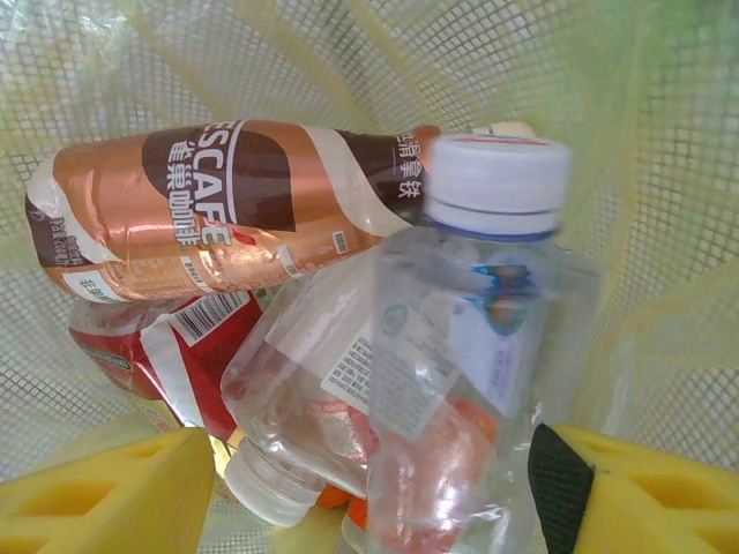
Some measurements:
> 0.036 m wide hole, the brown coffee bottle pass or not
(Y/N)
N
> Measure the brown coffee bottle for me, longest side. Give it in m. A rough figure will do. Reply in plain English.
The real-world length of the brown coffee bottle comes to approximately 0.13 m.
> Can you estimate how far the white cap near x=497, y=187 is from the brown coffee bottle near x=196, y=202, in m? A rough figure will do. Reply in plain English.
In the real scene, the brown coffee bottle and the white cap are separated by 0.08 m, point to point.
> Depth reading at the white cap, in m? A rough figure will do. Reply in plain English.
From the lens, the white cap is about 0.11 m away.
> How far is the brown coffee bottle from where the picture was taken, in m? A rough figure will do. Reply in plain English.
The brown coffee bottle appears at a camera distance of 0.13 m.
